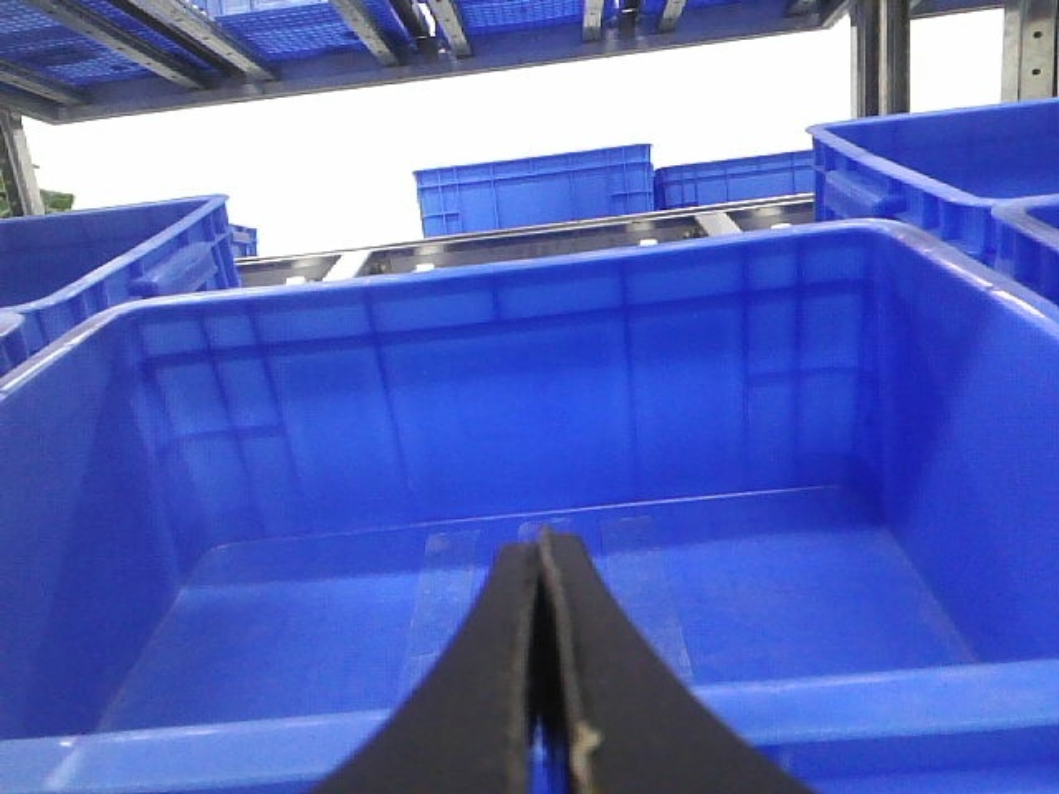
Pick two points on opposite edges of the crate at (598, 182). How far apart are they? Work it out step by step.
Physical size ≈ 37.5 cm
Edges: (420, 204), (651, 177)
Size in pixels = √((651 - 420)² + (204 - 177)²) = 233 px
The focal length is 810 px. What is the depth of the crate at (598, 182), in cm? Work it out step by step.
Depth = focal length · physical size / size in pixels = 810 · 37.5 / 233 = 130.4 cm
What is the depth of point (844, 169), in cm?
60.3
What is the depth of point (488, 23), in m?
1.629
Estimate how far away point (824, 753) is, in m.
0.180
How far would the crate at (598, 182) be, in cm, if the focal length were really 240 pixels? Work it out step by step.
Depth = focal length · physical size / size in pixels = 240 · 37.5 / 233 = 38.6 cm
